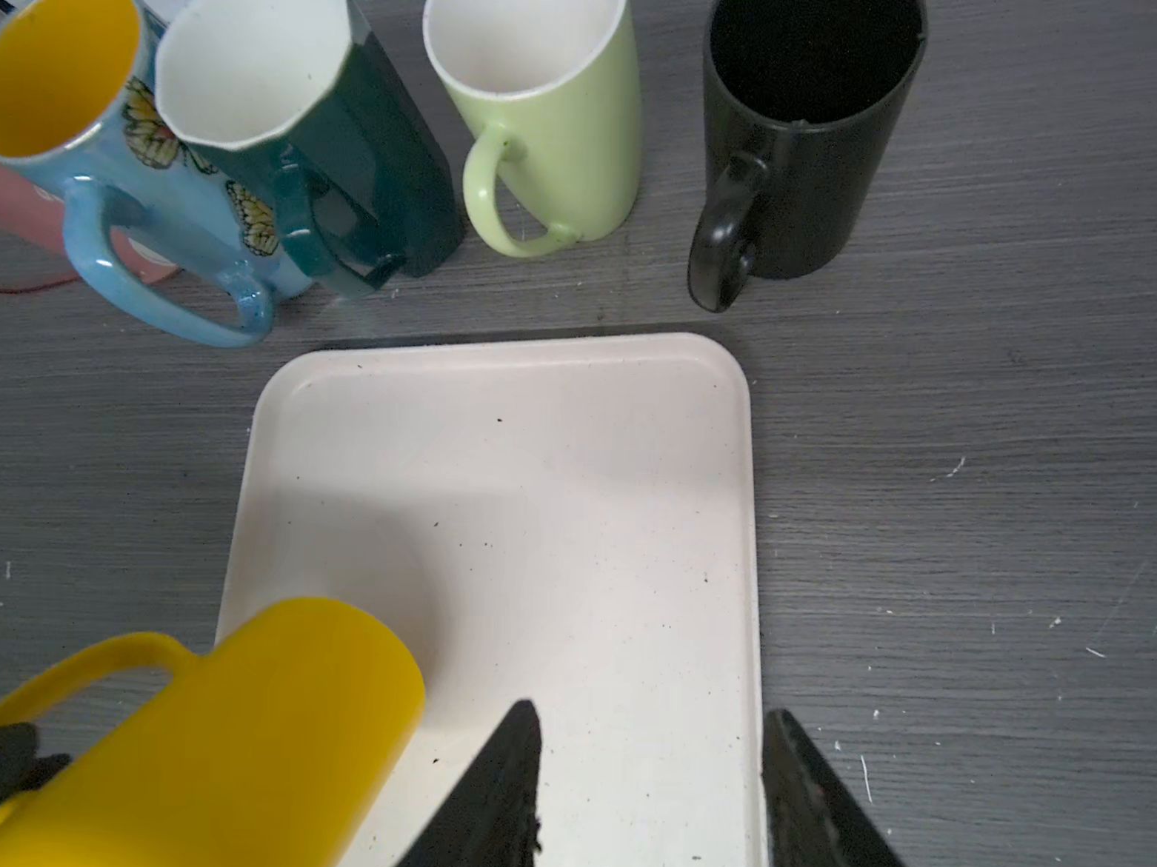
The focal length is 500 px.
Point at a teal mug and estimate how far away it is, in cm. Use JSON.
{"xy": [285, 97], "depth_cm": 23.1}
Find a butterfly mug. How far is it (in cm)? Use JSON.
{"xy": [137, 192], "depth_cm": 21.2}
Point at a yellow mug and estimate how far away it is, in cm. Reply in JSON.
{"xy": [226, 791], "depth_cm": 14.4}
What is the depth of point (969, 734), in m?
0.213
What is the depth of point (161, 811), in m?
0.134
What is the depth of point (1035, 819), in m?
0.204
